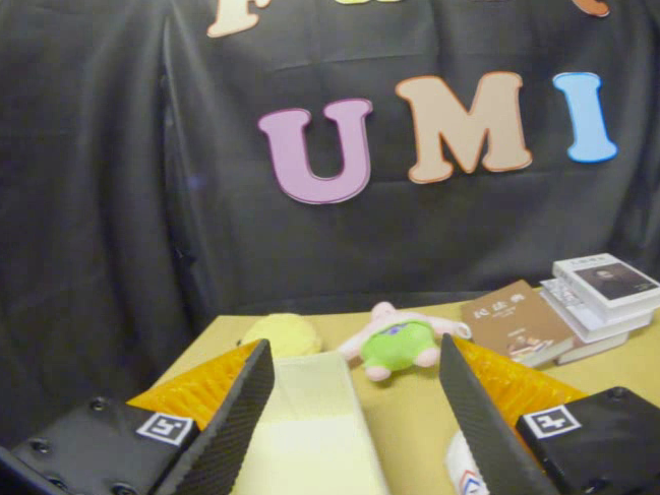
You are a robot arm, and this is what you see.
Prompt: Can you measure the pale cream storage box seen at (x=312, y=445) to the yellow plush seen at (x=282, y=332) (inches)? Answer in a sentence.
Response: Between the pale cream storage box seen at (x=312, y=445) and the yellow plush seen at (x=282, y=332), the distance is 10.2 inches.

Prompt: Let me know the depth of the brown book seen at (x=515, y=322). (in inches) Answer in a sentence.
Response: From the viewpoint of this photo, the brown book seen at (x=515, y=322) is 22.7 inches away.

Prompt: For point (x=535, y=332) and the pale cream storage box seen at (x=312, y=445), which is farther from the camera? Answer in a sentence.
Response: Between point (x=535, y=332) and the pale cream storage box seen at (x=312, y=445), the object deeper in the scene is point (x=535, y=332).

